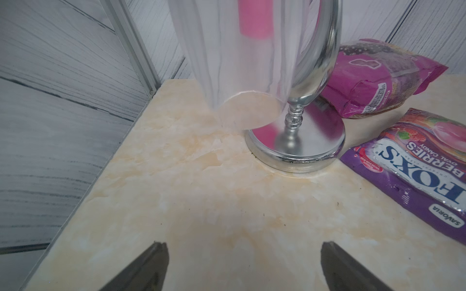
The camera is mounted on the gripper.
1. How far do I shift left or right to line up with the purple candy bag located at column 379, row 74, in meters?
right: 0.20
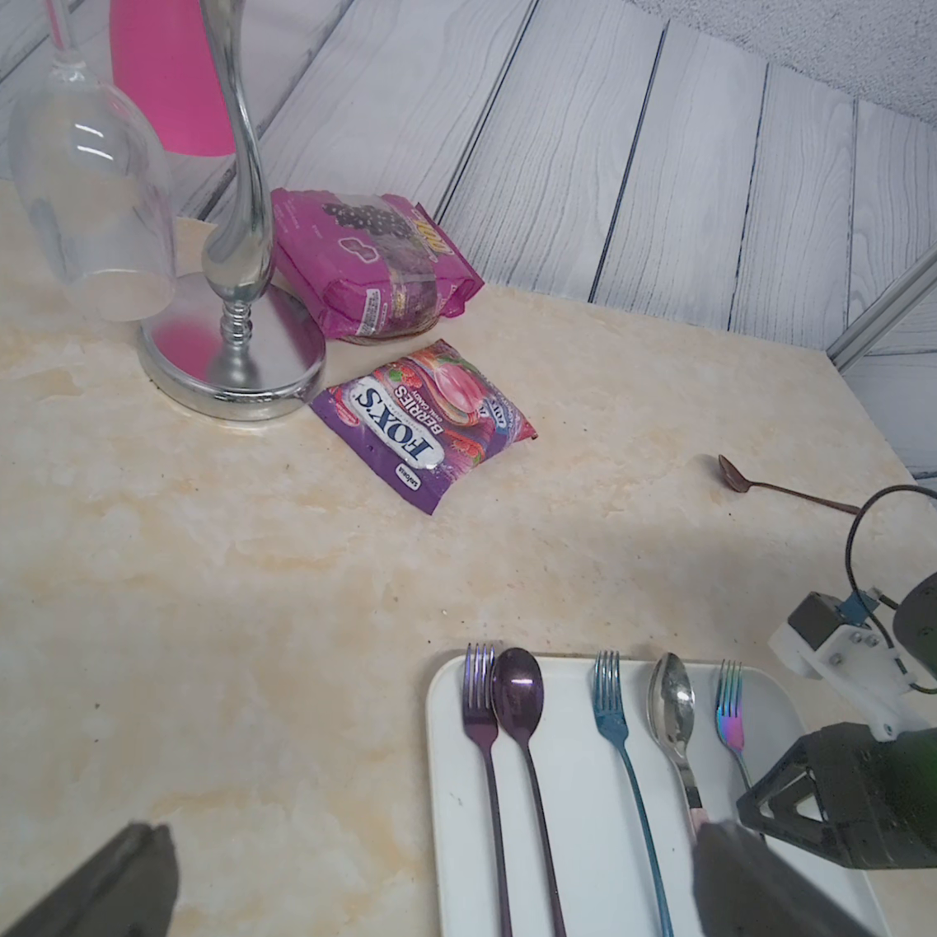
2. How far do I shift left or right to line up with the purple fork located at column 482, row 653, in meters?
right: 0.05
